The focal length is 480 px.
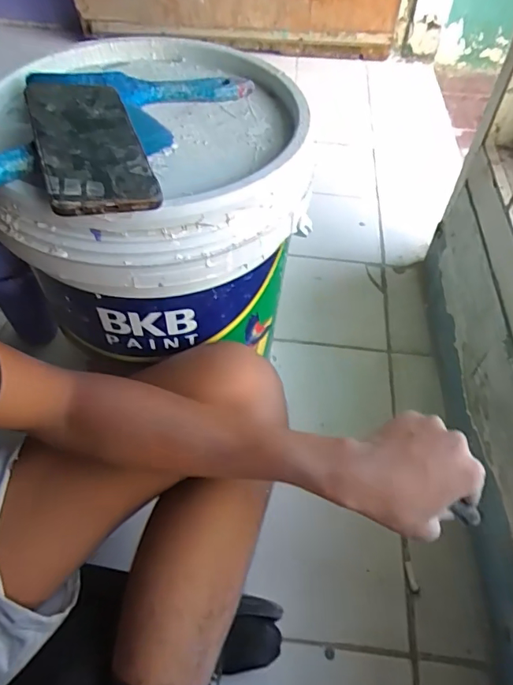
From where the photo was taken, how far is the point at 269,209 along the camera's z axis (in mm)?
392

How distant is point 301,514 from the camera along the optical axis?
597mm

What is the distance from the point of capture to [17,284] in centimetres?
61.1

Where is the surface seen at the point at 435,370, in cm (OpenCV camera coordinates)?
(27.5, 4.3, 74.1)

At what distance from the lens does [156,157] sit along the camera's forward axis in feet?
1.325

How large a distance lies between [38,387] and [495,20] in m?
1.584

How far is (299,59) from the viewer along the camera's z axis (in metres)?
1.387

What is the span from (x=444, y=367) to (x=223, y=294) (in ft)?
1.416

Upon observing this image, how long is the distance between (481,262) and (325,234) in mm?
349

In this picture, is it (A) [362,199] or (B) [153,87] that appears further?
(A) [362,199]

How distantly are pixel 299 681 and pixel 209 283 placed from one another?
410 millimetres

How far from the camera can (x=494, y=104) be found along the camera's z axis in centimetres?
62.8

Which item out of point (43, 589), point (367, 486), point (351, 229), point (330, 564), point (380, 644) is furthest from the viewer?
point (351, 229)

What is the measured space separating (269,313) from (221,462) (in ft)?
0.716

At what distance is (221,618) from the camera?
1.320 ft

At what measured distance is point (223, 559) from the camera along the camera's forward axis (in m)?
0.418

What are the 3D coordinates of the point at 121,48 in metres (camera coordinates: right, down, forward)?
(-0.142, -0.309, 0.508)

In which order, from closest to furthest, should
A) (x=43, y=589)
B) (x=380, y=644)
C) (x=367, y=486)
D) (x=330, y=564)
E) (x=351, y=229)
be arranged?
(x=367, y=486)
(x=43, y=589)
(x=380, y=644)
(x=330, y=564)
(x=351, y=229)

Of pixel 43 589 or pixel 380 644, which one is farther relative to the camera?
pixel 380 644

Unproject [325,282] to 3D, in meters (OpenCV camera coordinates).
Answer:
(0.120, -0.106, 0.844)

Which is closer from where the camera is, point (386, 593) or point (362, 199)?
point (386, 593)

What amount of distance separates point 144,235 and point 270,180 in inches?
4.21

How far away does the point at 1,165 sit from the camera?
34.1 cm
